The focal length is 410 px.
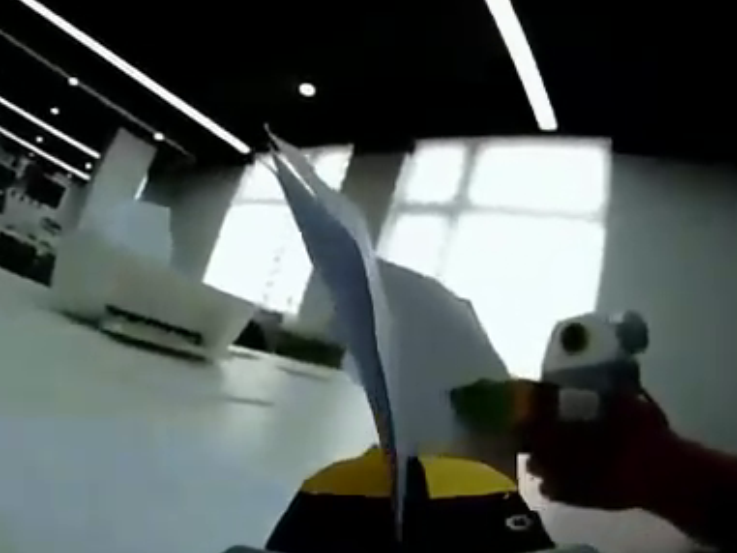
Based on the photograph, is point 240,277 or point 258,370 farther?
point 240,277

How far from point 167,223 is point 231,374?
0.515 m

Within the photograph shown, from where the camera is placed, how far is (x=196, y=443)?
0.313 m

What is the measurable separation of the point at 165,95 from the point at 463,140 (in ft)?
9.660

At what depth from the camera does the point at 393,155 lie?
141.88 inches

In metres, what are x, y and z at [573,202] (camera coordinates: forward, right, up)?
(2.536, 1.413, 0.513)

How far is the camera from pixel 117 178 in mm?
4833

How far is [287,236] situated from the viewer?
13.126 ft

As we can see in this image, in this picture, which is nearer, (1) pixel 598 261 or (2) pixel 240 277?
(1) pixel 598 261

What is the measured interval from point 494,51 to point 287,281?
266.5 centimetres

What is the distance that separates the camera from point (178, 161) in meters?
6.130

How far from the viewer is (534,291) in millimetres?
2494

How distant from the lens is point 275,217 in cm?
421.5

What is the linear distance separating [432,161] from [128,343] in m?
3.092

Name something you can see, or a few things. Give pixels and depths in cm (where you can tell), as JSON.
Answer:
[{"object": "bright windows", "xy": [500, 234]}, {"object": "papers", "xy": [372, 321]}, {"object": "white printer", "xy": [142, 306], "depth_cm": 71.6}]

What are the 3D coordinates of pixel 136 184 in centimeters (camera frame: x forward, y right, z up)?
(513.2, -339.6, 129.4)

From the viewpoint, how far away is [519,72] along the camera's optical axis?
6.489 ft

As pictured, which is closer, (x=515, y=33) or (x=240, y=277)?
(x=515, y=33)
